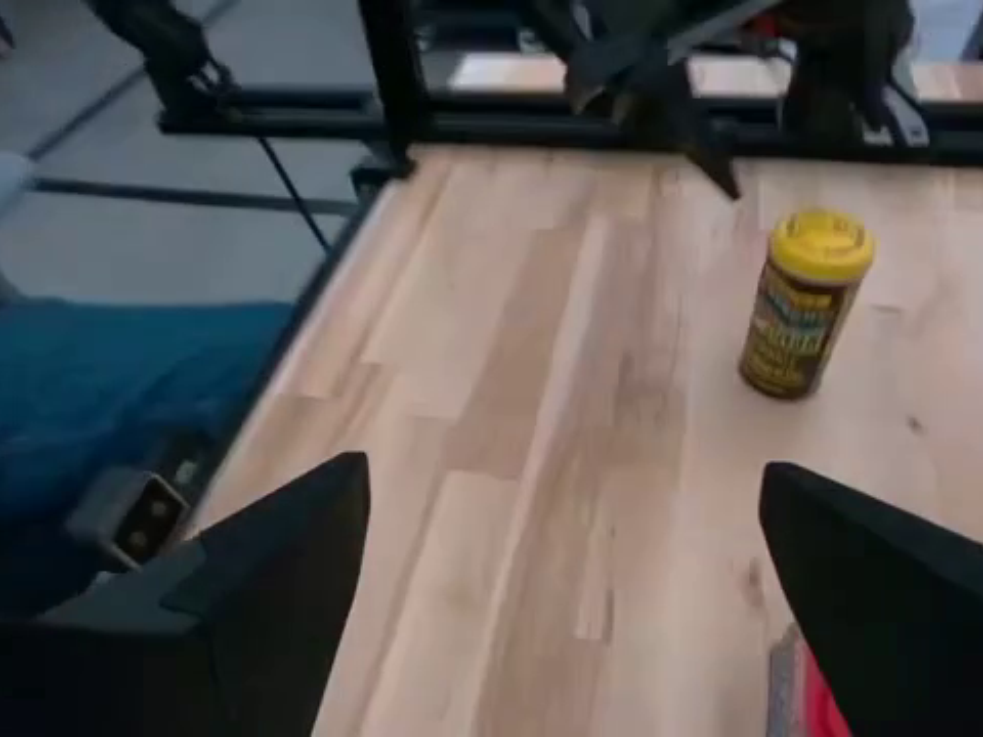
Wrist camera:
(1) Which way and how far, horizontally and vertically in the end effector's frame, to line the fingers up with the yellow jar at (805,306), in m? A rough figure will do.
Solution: Right by 0.14 metres / down by 0.03 metres
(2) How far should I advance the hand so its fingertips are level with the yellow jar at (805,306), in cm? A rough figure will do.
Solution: Around 24 centimetres
